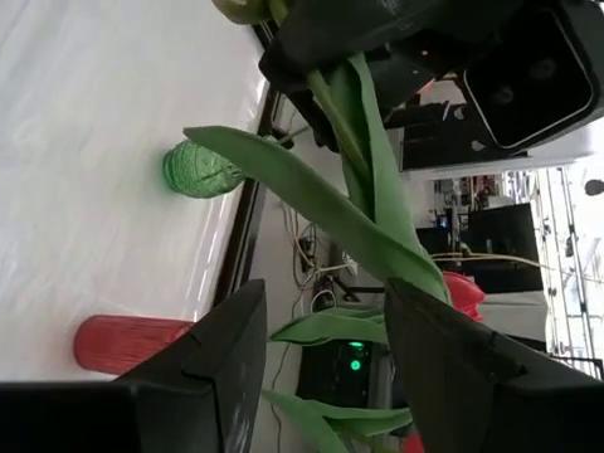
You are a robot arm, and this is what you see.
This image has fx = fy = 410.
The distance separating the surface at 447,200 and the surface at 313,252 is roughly 302 centimeters.
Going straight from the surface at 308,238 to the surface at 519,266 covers 144 centimeters.
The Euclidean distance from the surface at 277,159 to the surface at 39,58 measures 34 centimeters.
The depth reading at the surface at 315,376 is 282 centimeters.
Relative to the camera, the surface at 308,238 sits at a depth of 311 centimeters.
